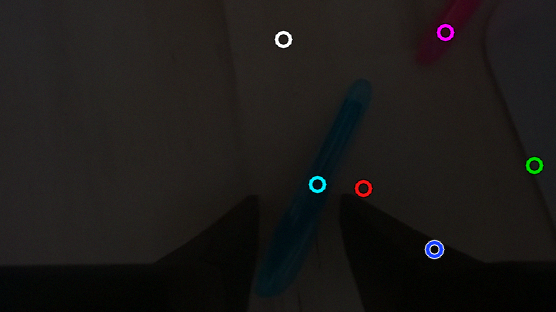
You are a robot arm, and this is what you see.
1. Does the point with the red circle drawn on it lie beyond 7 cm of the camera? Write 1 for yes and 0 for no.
1
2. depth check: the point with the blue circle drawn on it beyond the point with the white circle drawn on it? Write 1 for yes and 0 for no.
0
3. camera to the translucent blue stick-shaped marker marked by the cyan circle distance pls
I'd estimate 10.6 cm.
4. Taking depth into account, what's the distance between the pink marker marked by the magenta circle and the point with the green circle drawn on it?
Best guess: 6.2 cm.
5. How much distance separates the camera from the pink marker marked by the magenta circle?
Its depth is about 10.7 cm.
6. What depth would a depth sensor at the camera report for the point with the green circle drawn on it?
Close to 10.7 cm.
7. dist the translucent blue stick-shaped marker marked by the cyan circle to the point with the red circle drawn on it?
Looks like 1.9 cm.
